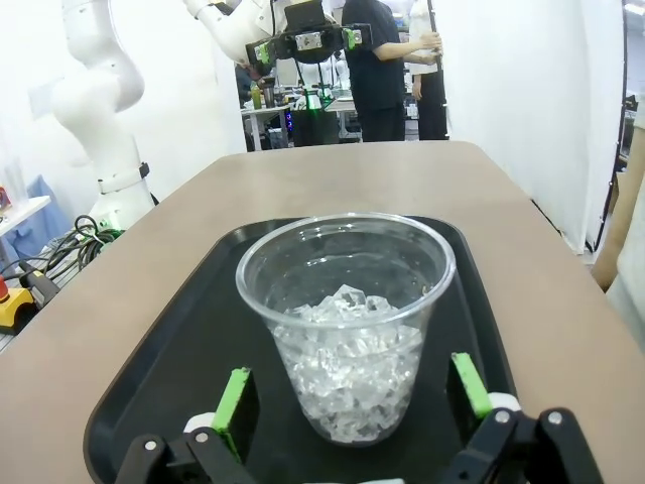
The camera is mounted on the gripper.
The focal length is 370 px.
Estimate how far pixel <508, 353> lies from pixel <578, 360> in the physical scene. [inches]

Roughly 2.2in

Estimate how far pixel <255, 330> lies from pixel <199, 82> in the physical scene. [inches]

Roughly 61.1in

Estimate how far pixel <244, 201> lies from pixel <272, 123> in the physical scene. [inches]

Roughly 117.6in

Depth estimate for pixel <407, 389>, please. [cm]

Roughly 17.2cm

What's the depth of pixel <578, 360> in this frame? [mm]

Roughly 207mm

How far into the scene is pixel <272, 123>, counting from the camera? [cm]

Roughly 325.9cm

